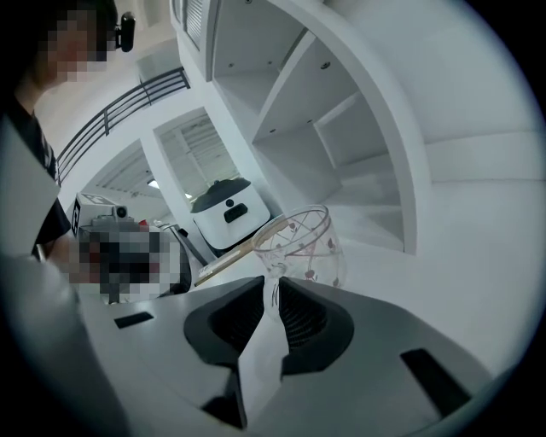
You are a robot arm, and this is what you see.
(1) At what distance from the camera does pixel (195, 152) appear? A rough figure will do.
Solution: 255cm
